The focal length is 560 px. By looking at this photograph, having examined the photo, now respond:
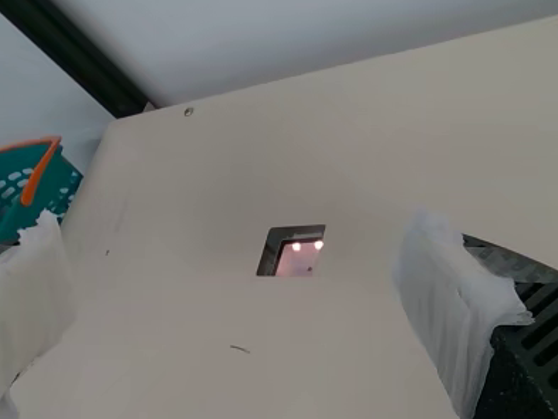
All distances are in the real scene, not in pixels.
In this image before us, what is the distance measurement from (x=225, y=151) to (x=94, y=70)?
26.2 centimetres

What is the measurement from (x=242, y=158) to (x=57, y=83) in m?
0.419

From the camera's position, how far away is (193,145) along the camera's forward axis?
683 mm

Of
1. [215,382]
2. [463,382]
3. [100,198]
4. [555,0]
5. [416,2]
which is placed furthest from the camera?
[100,198]

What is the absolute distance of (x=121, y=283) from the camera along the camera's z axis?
2.022 feet

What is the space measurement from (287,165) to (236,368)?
0.212 metres

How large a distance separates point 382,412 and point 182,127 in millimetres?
463

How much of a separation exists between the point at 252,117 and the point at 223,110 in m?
0.058

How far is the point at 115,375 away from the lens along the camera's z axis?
0.541 meters

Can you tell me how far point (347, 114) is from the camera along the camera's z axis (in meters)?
0.563

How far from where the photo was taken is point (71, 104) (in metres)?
0.909

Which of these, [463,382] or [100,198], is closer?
[463,382]

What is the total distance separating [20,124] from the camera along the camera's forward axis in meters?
1.011

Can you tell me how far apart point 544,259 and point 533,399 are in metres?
0.347

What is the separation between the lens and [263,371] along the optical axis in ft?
1.481

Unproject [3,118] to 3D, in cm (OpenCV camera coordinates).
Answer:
(-50.2, -16.5, 101.4)

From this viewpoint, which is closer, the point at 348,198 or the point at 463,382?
the point at 463,382

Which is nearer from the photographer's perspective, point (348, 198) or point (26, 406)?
point (348, 198)

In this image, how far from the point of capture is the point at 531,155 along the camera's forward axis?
42.8cm

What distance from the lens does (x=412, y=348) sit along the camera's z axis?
39.6cm

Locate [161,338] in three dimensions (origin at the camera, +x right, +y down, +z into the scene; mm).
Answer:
(-116, 127, 536)

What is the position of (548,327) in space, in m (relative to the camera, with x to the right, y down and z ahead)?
(0.037, 0.016, 0.076)

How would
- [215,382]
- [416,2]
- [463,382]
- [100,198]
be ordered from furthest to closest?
[100,198] → [416,2] → [215,382] → [463,382]
